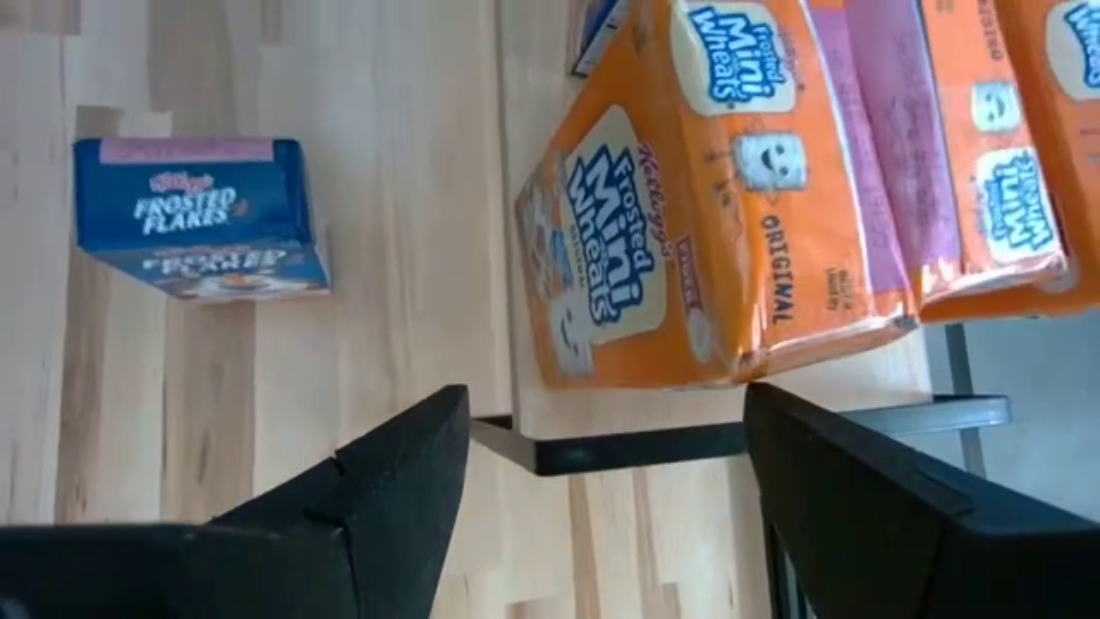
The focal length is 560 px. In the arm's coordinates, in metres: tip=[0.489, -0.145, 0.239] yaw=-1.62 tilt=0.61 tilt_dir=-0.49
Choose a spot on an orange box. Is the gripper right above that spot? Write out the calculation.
Orange box: at (690, 222)
Spot straight below the gripper: (512, 410)
Offset right in the picture ≈ 0.007 m
Offset up in the picture ≈ 0.032 m
Picture right, in the arm's axes = (cos(yaw), sin(yaw)) = (cos(-1.62), sin(-1.62)) = (-0.049, -0.999)
Picture up, in the arm's axes = (-sin(yaw), cos(yaw)) = (0.999, -0.049)
Move = offset right × picture right + offset up × picture up = 0.007 × (-0.049, -0.999) + 0.032 × (0.999, -0.049) = (0.032, -0.009) m
New position = tip + move = (0.489, -0.145) + (0.032, -0.009) = (0.521, -0.154) m
Length of the move = √(0.032² + (-0.009)²) = 0.033 m
Lined up (within 0.02 m)? 0.033 ≥ 0.02, so no
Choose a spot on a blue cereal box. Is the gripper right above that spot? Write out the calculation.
Blue cereal box: at (196, 217)
Spot straight below the gripper: (512, 410)
Offset right in the picture ≈ -0.112 m
Offset up in the picture ≈ 0.067 m
Picture right, in the arm's axes = (cos(yaw), sin(yaw)) = (cos(-1.62), sin(-1.62)) = (-0.049, -0.999)
Picture up, in the arm's axes = (-sin(yaw), cos(yaw)) = (0.999, -0.049)
Move = offset right × picture right + offset up × picture up = -0.112 × (-0.049, -0.999) + 0.067 × (0.999, -0.049) = (0.072, 0.109) m
New position = tip + move = (0.489, -0.145) + (0.072, 0.109) = (0.561, -0.036) m
Length of the move = √(0.072² + 0.109²) = 0.131 m
Lined up (within 0.02 m)? 0.131 ≥ 0.02, so no
